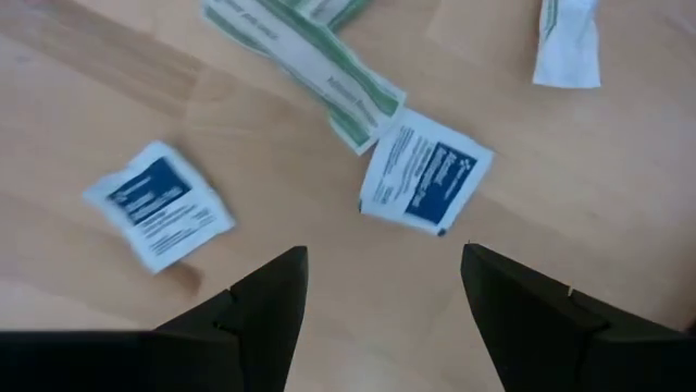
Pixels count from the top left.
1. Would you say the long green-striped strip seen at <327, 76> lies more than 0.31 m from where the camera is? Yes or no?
No
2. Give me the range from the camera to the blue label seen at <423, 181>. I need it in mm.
Looks like 158 mm.
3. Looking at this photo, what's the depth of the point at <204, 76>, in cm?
14.3 cm from the camera.
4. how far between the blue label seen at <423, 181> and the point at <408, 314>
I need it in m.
Around 0.074 m, point to point.
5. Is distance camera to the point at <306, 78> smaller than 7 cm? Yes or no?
No
